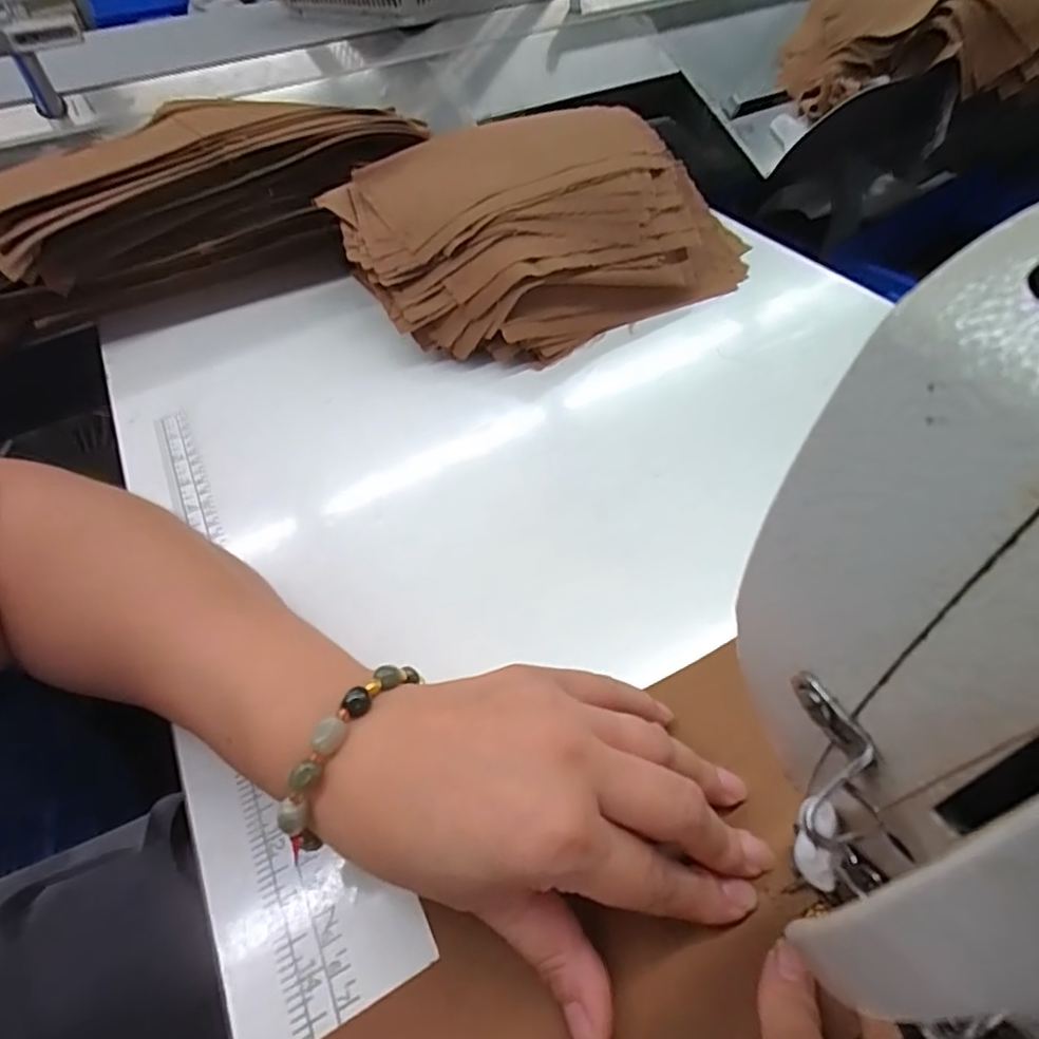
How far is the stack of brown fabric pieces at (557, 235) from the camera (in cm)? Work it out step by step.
Opposite edges: (373, 295), (688, 172)
Real span ≈ 25.7 cm
Apparent span = √((688 − 373)² + (295 − 172)²) = 338 px
Focal length ≈ 620 px
Depth = focal length × real span ÷ apparent span = 620 × 25.7 ÷ 338 = 47.1 cm
